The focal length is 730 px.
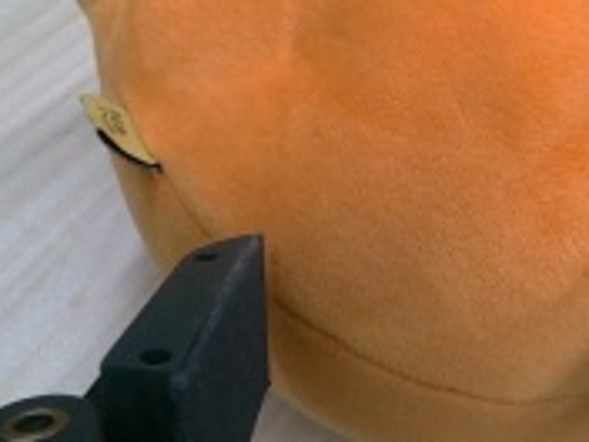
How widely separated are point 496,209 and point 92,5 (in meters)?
0.080

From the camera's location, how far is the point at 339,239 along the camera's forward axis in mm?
97

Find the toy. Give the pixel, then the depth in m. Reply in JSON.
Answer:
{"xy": [440, 138], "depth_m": 0.112}

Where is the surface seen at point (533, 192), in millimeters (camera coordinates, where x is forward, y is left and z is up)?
(101, -34, 4)

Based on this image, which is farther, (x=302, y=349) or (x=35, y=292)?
(x=35, y=292)

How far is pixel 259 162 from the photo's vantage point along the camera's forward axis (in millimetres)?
101

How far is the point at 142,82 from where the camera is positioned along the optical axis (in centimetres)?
11.7

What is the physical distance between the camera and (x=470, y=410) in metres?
0.096

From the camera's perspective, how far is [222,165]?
105 mm

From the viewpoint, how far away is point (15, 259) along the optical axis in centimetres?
18.0

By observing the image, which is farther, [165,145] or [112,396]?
[165,145]

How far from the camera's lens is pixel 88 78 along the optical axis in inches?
8.52

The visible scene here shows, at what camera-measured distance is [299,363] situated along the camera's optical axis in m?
0.109

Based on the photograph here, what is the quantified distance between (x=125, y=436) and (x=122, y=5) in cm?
7.6

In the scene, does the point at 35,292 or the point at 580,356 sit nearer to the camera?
the point at 580,356

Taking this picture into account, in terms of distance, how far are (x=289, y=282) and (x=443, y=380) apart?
0.025 m

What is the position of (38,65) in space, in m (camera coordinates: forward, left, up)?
(0.217, 0.070, 0.043)

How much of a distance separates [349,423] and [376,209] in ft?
0.112
